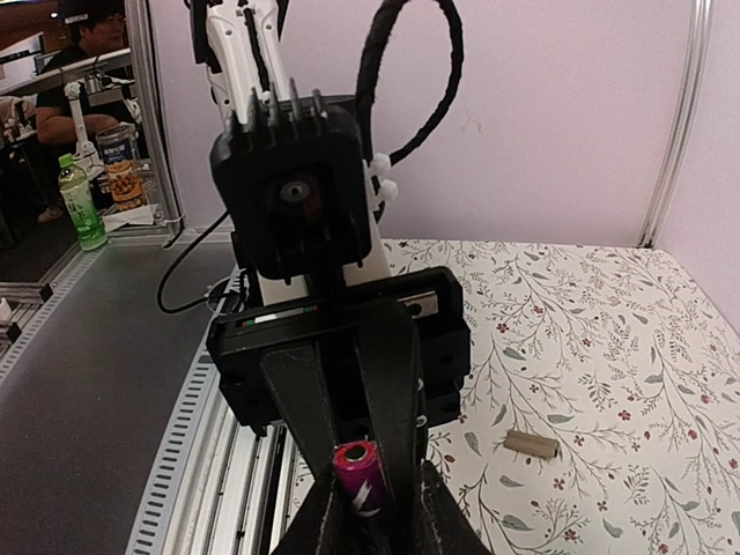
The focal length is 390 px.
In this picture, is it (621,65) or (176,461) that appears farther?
(621,65)

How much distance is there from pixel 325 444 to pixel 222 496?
31.3 cm

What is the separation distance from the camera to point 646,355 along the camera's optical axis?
1.523ft

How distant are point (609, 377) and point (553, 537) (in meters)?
0.236

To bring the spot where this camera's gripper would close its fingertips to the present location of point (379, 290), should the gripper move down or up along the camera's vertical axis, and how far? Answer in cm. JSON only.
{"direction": "up", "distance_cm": 4.6}

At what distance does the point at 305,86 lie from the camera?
0.607 m

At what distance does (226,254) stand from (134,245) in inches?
9.06

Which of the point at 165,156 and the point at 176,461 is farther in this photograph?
the point at 165,156

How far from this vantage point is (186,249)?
67.1cm

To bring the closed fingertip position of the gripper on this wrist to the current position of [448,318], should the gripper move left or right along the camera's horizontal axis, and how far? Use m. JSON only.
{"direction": "right", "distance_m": 0.029}

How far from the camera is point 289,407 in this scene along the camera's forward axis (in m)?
0.113

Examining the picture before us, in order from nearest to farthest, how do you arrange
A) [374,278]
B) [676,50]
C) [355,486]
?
[355,486] < [374,278] < [676,50]

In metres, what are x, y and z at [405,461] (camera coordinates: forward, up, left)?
(0.098, -0.050, -0.009)

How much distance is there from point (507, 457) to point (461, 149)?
1.688 feet

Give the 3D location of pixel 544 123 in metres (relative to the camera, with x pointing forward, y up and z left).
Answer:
(0.634, 0.275, -0.313)

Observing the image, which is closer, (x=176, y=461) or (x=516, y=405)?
(x=176, y=461)

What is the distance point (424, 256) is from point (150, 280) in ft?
1.580

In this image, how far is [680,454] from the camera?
331 millimetres

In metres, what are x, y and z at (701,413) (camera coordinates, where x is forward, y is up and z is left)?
(0.371, -0.183, -0.435)

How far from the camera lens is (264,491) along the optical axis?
336mm

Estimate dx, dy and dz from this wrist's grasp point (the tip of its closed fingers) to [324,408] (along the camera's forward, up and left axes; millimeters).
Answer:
(19, 13, 15)

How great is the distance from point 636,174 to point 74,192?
114.5 cm

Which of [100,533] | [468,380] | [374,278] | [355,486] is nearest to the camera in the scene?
[355,486]

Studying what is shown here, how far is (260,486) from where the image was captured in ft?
1.117

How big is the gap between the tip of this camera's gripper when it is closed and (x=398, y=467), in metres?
0.007

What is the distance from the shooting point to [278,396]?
0.382 feet

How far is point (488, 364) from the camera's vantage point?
0.470 m
